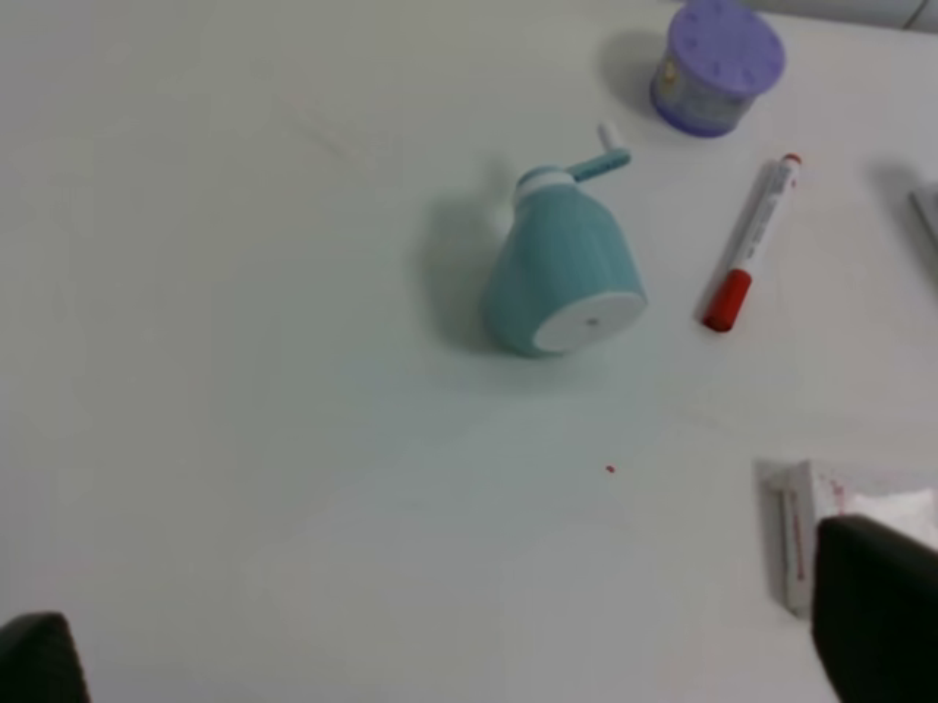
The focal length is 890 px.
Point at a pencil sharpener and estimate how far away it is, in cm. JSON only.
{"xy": [564, 273], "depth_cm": 39.1}
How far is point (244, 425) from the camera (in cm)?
41.5
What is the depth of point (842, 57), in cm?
62.3
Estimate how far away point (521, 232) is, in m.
0.414
